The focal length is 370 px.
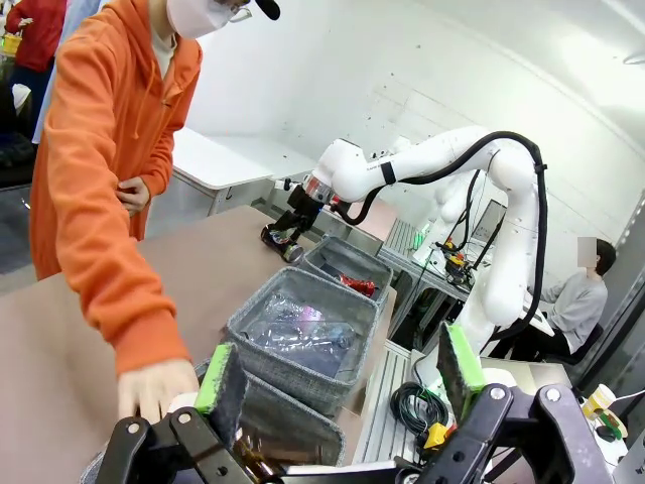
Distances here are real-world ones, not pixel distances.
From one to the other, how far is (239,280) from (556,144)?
2.808 metres

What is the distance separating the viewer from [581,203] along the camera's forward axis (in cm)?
249.1

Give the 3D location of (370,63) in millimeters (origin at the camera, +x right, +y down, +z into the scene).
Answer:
(405, -1563, 2814)

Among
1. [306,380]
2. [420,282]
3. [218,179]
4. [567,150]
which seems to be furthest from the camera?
[567,150]

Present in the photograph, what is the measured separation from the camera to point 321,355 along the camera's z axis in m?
0.691

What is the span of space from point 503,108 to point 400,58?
939 mm

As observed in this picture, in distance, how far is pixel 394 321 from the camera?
82.39 inches

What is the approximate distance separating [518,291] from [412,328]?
1675 millimetres

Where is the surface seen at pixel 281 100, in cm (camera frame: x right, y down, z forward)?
(-35.3, -126.8, 296.7)

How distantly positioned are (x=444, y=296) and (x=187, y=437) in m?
2.380

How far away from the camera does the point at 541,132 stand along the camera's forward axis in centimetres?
248.1

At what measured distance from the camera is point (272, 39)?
7.494ft

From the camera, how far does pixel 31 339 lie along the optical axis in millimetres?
398

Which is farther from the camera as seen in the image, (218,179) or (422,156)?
(218,179)

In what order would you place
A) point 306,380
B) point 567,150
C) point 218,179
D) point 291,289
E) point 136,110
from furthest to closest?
point 567,150
point 218,179
point 291,289
point 136,110
point 306,380

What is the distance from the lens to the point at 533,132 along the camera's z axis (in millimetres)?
2509

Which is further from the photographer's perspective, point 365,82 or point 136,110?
point 365,82

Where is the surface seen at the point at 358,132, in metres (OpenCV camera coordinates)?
(0.306, -0.983, 3.018)

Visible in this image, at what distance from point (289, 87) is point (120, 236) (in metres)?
2.898

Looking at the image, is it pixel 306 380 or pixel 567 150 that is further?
pixel 567 150

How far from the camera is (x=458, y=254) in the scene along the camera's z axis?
2.198 meters

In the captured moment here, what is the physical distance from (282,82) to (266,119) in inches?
13.53

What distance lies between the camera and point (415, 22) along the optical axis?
101.85 inches
